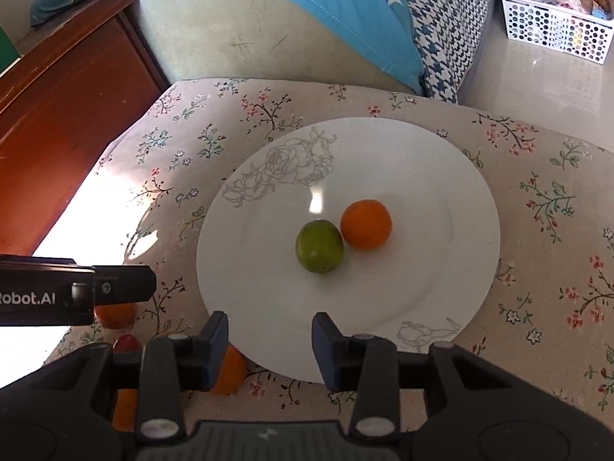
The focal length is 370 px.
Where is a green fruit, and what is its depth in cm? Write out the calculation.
Location: (319, 242)
Edges: (319, 220), (319, 272)
Span in the image = 272 - 220 = 52 px
True span: about 3.2 cm
Depth = focal length * true span / span in the image = 370 * 3.2 / 52 = 22.8 cm
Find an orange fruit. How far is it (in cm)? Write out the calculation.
Location: (365, 222)
Edges: (341, 233), (390, 216)
Span in the image = sqrt((390 - 341)^2 + (233 - 216)^2) = 52 px
True span: about 3.1 cm
Depth = focal length * true span / span in the image = 370 * 3.1 / 52 = 22.1 cm
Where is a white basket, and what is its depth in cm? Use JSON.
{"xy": [532, 21], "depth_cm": 72.0}
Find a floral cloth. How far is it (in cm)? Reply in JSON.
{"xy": [573, 306], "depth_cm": 16.2}
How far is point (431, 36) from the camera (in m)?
0.33
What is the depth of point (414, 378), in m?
0.08
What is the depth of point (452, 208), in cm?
21.8
